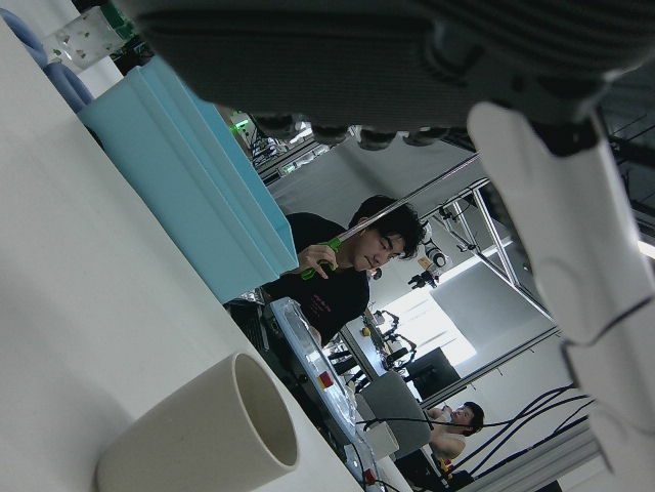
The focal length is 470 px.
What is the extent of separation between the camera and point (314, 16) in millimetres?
69

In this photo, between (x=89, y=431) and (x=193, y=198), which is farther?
(x=193, y=198)

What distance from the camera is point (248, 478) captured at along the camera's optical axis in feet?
0.863

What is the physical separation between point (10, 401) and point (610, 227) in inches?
11.75

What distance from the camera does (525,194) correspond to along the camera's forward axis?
7.8 cm

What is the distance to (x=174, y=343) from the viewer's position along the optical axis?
470 millimetres

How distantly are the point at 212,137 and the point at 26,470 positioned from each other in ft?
1.416

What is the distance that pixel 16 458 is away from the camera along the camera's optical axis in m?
0.242

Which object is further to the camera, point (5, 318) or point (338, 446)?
point (338, 446)

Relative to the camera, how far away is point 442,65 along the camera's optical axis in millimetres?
73

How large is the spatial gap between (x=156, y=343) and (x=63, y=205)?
0.148 metres

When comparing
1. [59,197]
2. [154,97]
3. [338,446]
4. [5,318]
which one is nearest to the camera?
[5,318]

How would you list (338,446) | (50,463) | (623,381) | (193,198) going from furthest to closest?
(338,446) → (193,198) → (50,463) → (623,381)

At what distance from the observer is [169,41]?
2.98 inches

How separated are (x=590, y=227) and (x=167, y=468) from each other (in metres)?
0.265

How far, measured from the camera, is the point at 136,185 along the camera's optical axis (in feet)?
1.942

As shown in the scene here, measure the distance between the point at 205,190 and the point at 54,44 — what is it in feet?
1.186

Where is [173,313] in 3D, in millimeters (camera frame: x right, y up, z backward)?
(-166, -74, -504)

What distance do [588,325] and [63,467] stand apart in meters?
0.290

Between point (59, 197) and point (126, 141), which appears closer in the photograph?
point (59, 197)

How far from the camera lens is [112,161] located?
0.581 m

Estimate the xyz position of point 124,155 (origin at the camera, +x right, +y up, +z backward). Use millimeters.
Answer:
(-251, 109, -579)

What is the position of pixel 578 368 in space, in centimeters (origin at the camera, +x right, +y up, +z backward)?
(4.8, -2.4, -9.2)
